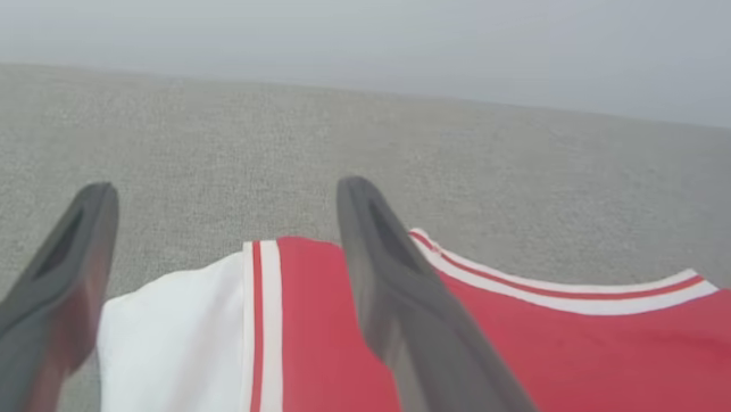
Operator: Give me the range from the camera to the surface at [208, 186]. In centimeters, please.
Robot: Approx. 31.1 centimetres
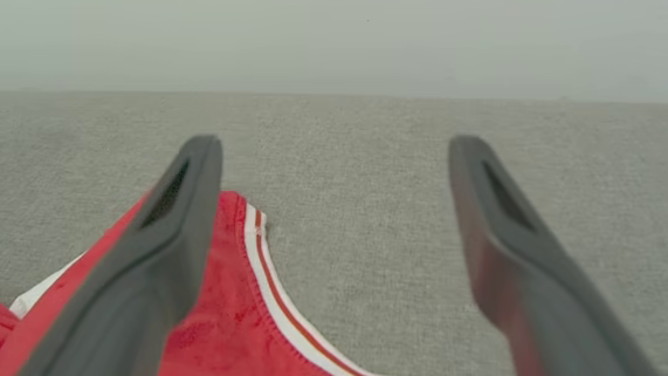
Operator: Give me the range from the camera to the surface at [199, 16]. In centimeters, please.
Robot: Approx. 66.2 centimetres
